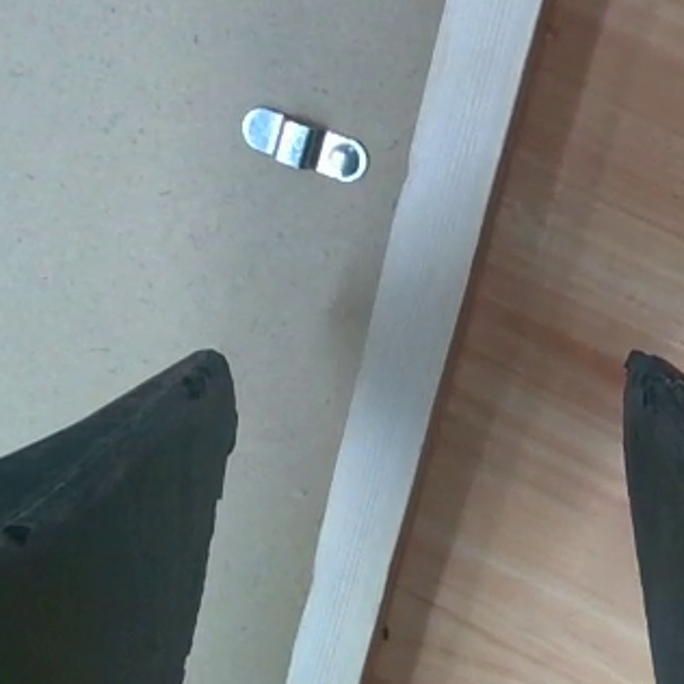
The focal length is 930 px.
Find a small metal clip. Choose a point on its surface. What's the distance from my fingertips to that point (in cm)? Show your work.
Where the fingertips would meet: at (416, 378), depth ≈ 14.9 cm
Small metal clip: at (306, 146), depth ≈ 16.7 cm
Ahead = object depth - fingertip depth = 16.7 - 14.9 = 1.8 cm
Right of the fingertips ≈ -2.1 cm
Down from the fingertips ≈ -3.9 cm
Total distance = √(ahead² + right² + down²) = √(1.8² + (-2.1)² + (-3.9)²) = 4.8 cm
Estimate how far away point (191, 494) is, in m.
0.129
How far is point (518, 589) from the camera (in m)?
0.192
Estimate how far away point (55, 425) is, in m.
0.200
